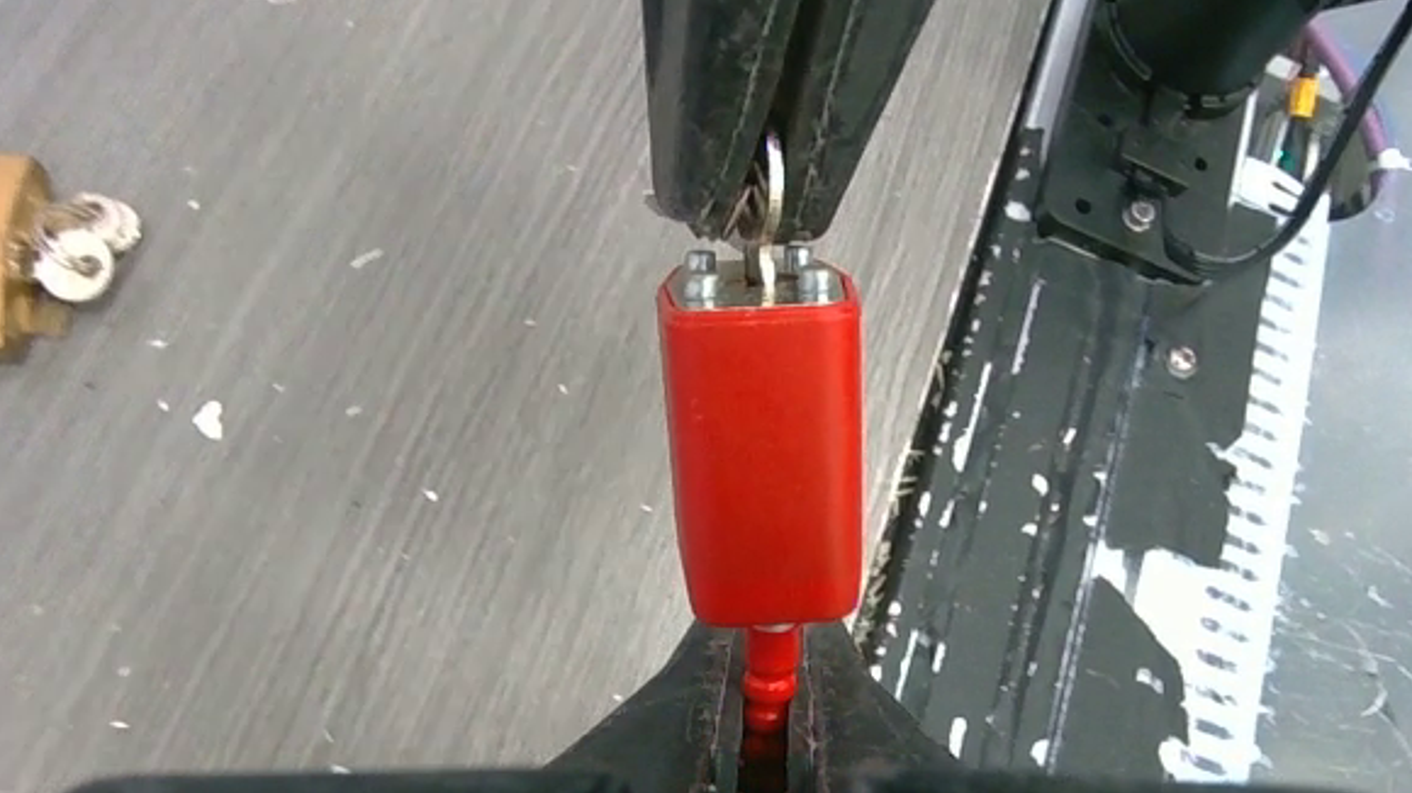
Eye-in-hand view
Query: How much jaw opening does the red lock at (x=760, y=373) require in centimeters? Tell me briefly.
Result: Best guess: 1.7 centimetres.
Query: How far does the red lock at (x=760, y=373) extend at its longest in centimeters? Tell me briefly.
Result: Approximately 3.2 centimetres.
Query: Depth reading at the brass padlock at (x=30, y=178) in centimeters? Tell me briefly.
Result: Around 25.7 centimetres.
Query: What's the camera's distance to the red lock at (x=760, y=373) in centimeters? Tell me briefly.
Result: 8.2 centimetres, roughly.
